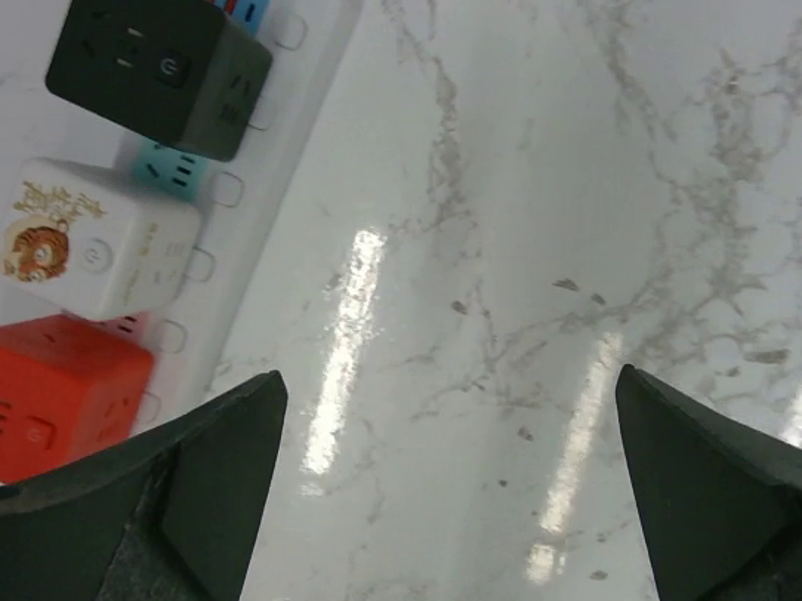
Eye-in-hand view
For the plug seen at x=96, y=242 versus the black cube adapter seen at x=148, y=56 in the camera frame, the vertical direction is down.
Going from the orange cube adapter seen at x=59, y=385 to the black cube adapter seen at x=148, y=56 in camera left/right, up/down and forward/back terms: 5 cm right, 13 cm up and 2 cm back.
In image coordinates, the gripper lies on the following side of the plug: right.
